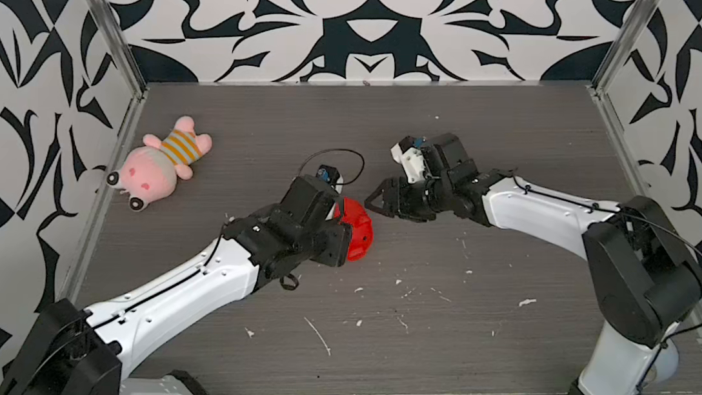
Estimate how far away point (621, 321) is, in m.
0.510
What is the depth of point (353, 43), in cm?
117.2
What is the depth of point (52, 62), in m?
0.934
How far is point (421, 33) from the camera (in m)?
1.164
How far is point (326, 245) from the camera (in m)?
0.737
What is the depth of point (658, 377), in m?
0.745
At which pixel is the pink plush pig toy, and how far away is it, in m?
(152, 170), 0.977 m
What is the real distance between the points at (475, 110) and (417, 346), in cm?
60.9
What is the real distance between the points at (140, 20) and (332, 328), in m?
0.801
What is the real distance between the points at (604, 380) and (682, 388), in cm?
29.8
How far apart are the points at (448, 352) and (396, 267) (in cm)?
17.0
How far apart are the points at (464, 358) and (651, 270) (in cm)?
40.8
